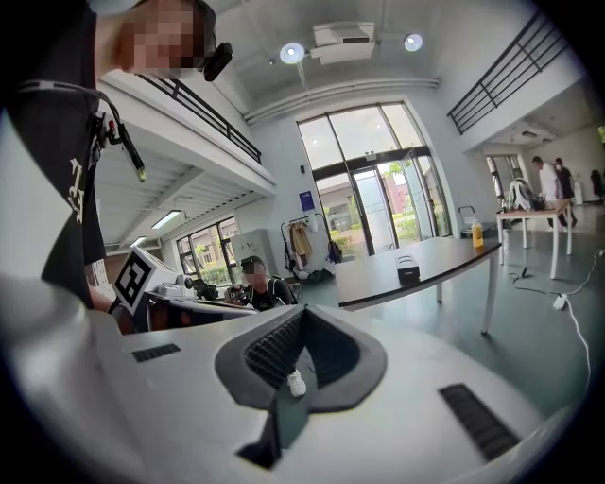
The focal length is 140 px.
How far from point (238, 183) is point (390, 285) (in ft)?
8.978

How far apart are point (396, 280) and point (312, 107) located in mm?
4722

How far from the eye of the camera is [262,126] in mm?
3535

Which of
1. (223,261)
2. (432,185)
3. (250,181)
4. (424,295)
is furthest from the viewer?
(223,261)

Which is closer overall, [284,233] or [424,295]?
[424,295]

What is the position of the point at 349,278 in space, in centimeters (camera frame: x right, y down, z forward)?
(32.6, 30.4, 99.4)

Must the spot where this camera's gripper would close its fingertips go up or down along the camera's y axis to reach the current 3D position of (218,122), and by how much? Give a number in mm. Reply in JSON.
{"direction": "up", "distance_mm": 2138}

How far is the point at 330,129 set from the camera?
349.1 centimetres

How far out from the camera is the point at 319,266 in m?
3.362

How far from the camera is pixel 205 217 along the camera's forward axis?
4.047 metres

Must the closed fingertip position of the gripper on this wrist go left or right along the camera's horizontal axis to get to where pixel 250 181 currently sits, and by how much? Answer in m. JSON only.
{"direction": "left", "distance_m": 0.997}

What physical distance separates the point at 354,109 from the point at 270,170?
320.8 centimetres

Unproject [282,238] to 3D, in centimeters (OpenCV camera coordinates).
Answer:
(-58.0, 4.6, 363.6)

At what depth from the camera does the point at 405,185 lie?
10.834 ft

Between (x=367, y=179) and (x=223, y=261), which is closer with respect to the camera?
(x=367, y=179)

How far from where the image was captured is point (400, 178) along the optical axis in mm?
3317

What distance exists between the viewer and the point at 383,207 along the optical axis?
3439mm

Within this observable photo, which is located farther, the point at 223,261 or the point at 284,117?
the point at 223,261

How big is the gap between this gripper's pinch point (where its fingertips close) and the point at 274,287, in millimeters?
1176

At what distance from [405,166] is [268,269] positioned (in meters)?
4.437

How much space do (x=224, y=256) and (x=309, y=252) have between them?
9.706ft

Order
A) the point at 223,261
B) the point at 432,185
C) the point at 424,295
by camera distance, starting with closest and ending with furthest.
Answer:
the point at 424,295 → the point at 432,185 → the point at 223,261

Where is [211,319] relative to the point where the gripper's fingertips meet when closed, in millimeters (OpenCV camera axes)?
(-106, 47, 33)

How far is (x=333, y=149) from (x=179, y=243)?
6774 millimetres

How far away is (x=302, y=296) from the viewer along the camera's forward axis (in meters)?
2.629

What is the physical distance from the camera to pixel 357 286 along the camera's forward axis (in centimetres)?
80.7

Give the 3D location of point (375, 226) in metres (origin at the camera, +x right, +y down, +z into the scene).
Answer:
(1.854, -0.274, 3.492)
